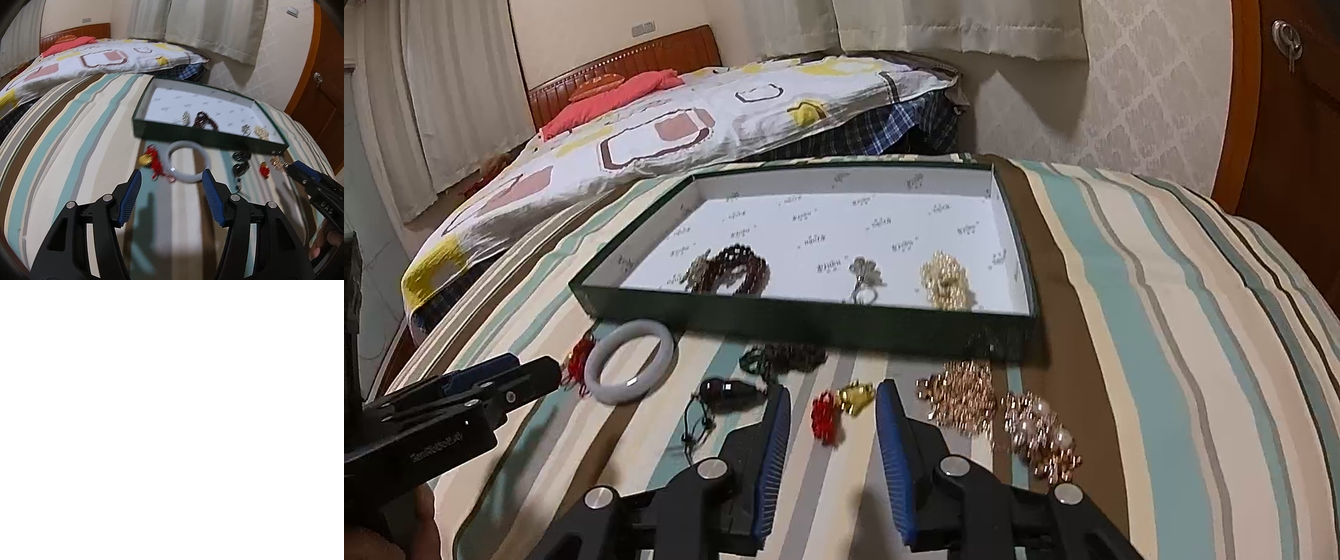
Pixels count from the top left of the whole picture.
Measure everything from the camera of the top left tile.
Which has the larger depth value, pixel (158, 141) or the red-and-gold charm at (151, 159)?
Answer:
pixel (158, 141)
Distance from pixel (114, 54) to pixel (222, 235)?
Answer:
83.6 cm
I want to know how far the red-and-gold charm at (151, 159) is from pixel (260, 203).
Answer:
17.5 cm
whats closer to the camera pixel (222, 235) or pixel (114, 54)
Answer:
pixel (222, 235)
